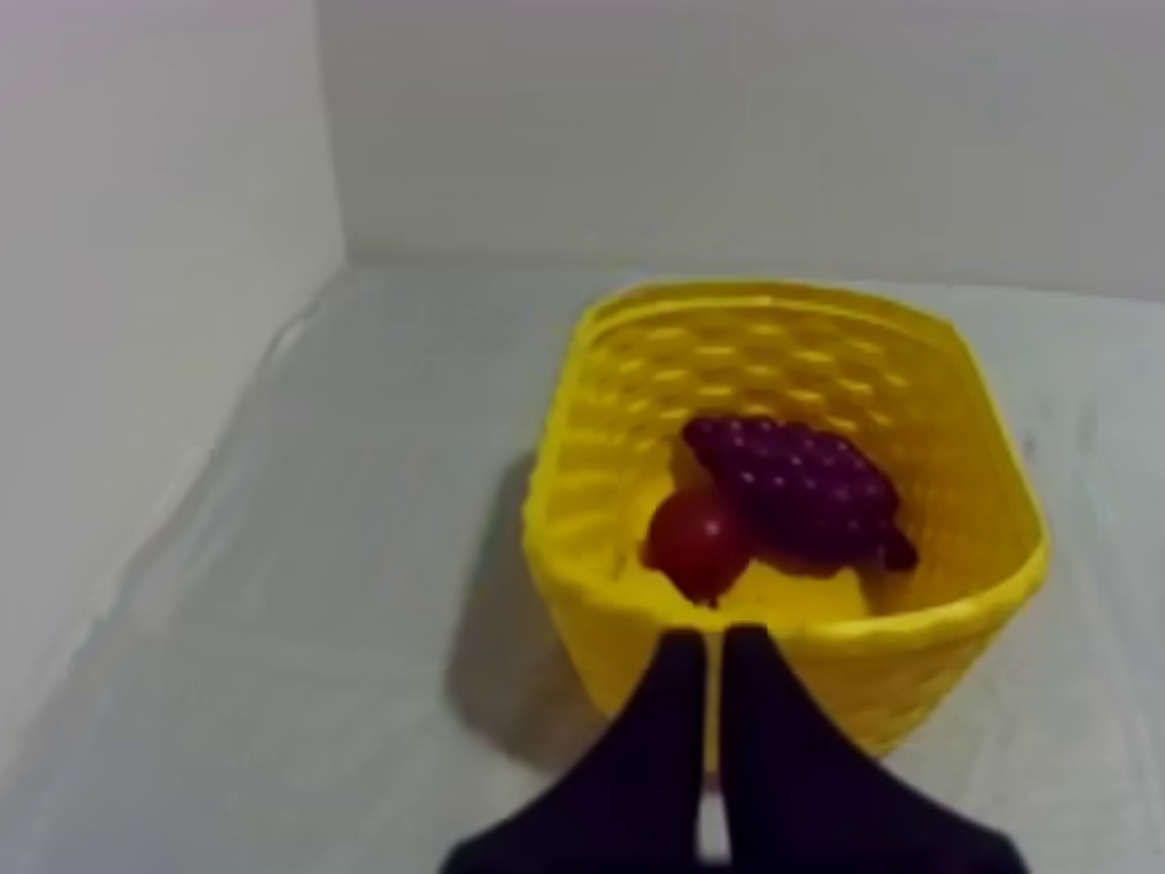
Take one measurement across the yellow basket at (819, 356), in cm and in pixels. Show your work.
True size ≈ 18.9 cm
Edge pixels: (534, 474), (1047, 550)
Size in pixels = sqrt((1047 - 534)^2 + (550 - 474)^2) = 519 px
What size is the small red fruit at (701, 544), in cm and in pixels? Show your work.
True size ≈ 4.9 cm
Edge pixels: (659, 508), (738, 577)
Size in pixels = sqrt((738 - 659)^2 + (577 - 508)^2) = 105 px
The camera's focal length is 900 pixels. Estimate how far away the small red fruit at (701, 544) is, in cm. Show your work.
Distance = focal length * true size / size in pixels = 900 * 4.9 / 105 = 42.0 cm
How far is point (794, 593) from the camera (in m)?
0.421
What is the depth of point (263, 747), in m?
0.356
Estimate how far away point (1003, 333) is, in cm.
62.9
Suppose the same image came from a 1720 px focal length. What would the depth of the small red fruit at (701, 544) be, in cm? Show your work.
Distance = focal length * true size / size in pixels = 1720 * 4.9 / 105 = 80.3 cm
